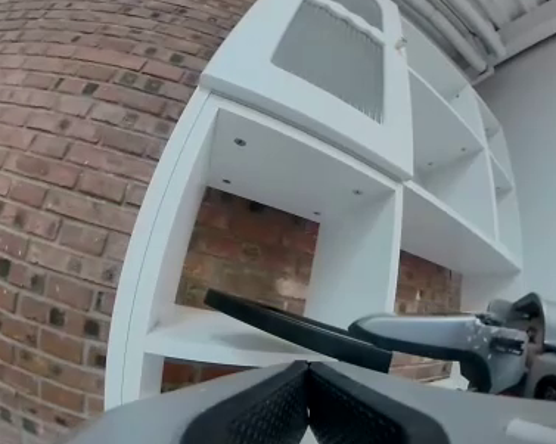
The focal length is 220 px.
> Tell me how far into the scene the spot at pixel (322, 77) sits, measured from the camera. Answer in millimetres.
280 millimetres
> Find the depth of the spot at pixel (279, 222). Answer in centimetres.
55.2 centimetres
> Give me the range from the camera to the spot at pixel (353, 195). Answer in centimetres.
34.1 centimetres
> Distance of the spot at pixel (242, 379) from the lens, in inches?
3.1 inches
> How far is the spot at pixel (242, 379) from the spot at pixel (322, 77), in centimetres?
33.9 centimetres
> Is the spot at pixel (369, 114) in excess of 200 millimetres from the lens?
yes
